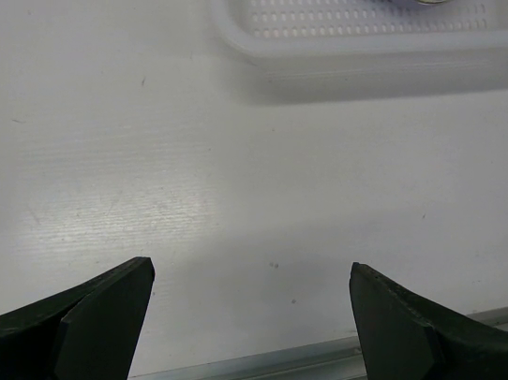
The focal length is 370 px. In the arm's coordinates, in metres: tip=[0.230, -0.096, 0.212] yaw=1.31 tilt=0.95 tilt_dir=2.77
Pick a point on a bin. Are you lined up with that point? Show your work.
Bin: at (376, 38)
Spot straight below the gripper: (223, 256)
Gap right in the picture ≈ 0.107 m
Gap up in the picture ≈ 0.167 m
Picture right, in the arm's axes = (cos(yaw), sin(yaw)) = (cos(1.31), sin(1.31)) = (0.258, 0.966)
Picture up, in the arm's axes = (-sin(yaw), cos(yaw)) = (-0.966, 0.258)
Move = gap right × picture right + gap up × picture up = 0.107 × (0.258, 0.966) + 0.167 × (-0.966, 0.258) = (-0.134, 0.146) m
Goal = tip + move = (0.230, -0.096) + (-0.134, 0.146) = (0.096, 0.050) m
Length of the move = √((-0.134)² + 0.146²) = 0.198 m
Lined up (within 0.02 m)? 0.198 ≥ 0.02, so no
